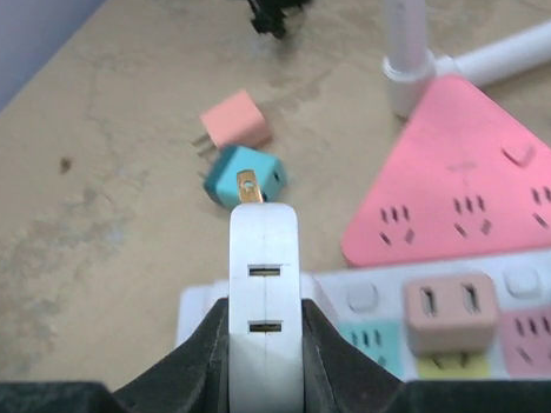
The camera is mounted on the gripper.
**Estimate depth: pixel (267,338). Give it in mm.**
about 109 mm

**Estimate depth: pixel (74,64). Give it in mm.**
about 527 mm

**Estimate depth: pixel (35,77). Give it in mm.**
about 535 mm

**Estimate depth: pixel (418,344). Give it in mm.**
about 240 mm

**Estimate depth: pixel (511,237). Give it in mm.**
about 277 mm

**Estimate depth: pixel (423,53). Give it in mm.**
about 320 mm

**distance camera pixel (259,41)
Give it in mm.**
about 462 mm

